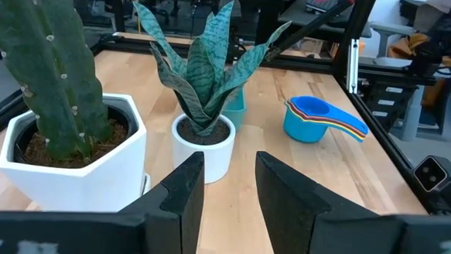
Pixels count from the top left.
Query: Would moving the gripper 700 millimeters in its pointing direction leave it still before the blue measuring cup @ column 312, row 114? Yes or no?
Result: No
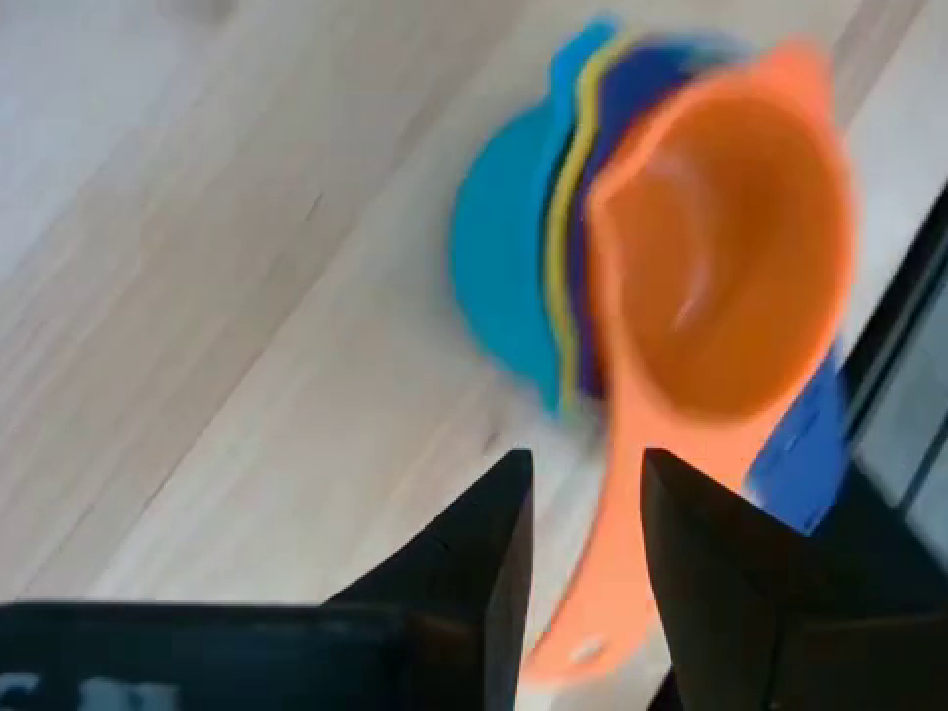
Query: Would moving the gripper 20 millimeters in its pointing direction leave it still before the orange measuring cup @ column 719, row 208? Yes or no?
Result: Yes
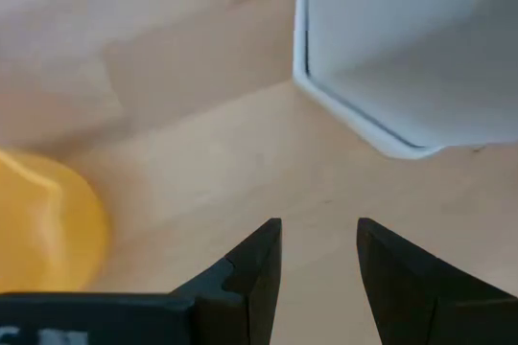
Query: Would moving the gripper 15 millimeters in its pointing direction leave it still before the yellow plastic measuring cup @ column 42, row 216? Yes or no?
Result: Yes
